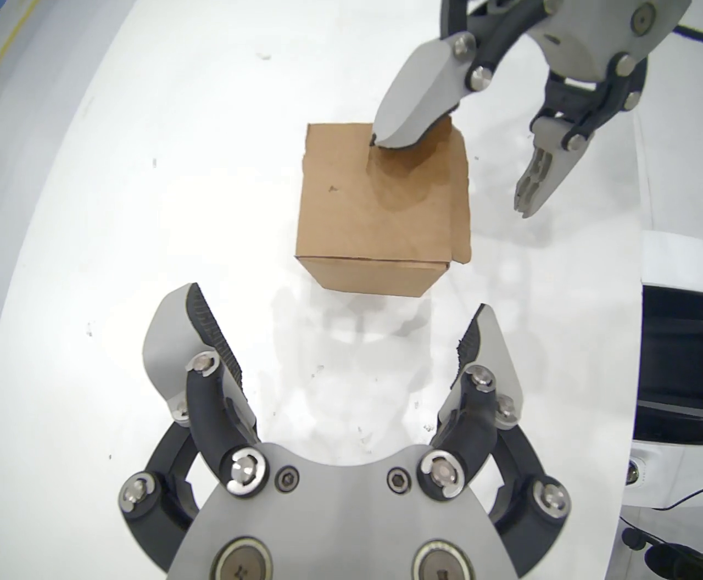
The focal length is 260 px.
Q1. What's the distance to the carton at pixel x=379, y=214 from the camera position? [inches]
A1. 5.2

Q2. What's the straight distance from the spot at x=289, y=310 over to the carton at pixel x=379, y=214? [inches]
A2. 4.5

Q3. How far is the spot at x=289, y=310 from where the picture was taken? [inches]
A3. 8.5

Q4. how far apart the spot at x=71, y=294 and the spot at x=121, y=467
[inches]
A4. 6.6

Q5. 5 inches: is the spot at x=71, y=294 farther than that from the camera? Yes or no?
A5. yes

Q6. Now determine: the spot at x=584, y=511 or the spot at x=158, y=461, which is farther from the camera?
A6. spot at x=584, y=511

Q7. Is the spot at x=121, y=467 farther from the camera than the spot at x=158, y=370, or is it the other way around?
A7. spot at x=121, y=467

